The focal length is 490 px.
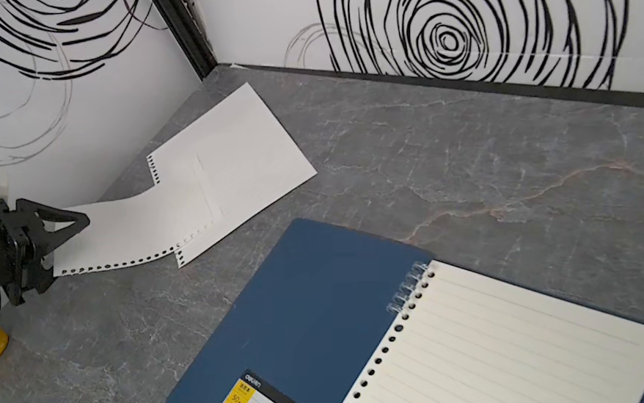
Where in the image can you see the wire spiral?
(402, 293)

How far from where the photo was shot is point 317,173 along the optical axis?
0.532 metres

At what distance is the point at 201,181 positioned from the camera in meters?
0.605

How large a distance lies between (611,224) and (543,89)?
0.165 m

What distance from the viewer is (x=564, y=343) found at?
0.332 metres

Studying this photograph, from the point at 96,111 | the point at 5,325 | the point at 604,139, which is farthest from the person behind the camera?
the point at 96,111

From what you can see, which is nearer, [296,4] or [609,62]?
[609,62]

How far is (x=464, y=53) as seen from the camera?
0.555m

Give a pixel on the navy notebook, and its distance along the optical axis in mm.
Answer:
[295, 324], 414 mm

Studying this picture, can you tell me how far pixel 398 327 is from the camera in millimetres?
379

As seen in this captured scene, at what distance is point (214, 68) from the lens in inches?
31.16

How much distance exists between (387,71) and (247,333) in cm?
35.0

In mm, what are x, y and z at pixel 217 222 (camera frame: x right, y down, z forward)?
(-119, 22, 543)

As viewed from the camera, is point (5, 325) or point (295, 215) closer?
point (295, 215)

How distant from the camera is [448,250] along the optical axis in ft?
1.352

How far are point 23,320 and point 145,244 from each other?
0.199 metres

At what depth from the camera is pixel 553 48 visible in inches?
19.60

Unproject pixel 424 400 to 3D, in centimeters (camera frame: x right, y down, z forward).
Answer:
(6.6, 12.5, 33.6)

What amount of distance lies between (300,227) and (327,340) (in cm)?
12.7
